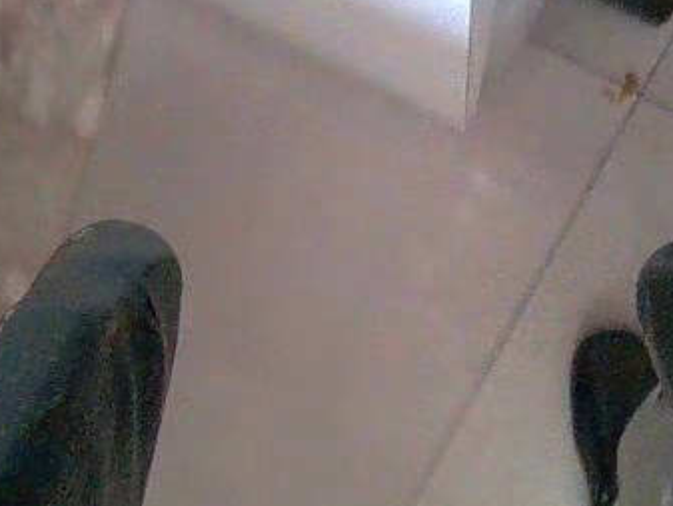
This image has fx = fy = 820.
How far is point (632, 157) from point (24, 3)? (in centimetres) 52.3 centimetres
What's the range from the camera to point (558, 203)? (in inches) 24.9 inches
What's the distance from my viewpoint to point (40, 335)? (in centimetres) 7.3 centimetres
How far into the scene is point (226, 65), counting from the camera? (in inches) 26.4 inches
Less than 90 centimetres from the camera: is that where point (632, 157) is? yes
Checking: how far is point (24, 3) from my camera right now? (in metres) 0.701 metres
